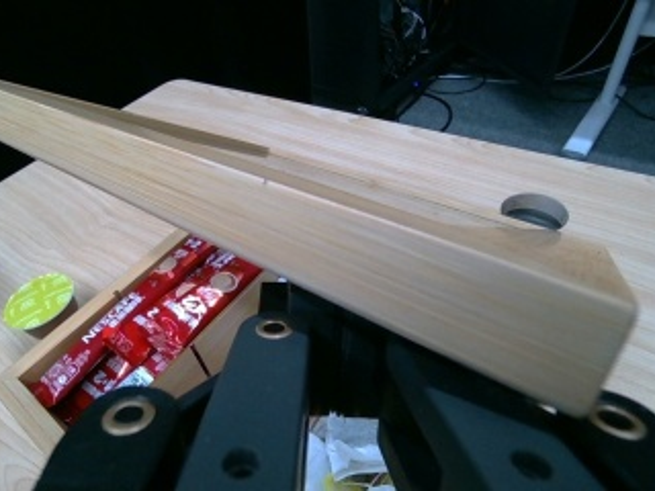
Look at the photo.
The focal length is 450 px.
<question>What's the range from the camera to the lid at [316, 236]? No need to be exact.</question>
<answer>0.07 m</answer>
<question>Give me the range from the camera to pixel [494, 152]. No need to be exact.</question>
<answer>0.44 m</answer>
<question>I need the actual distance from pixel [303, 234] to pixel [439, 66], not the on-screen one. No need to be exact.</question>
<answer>2.00 m</answer>
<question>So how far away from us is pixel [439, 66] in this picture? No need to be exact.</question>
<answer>1.87 m</answer>
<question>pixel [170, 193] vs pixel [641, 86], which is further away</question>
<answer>pixel [641, 86]</answer>
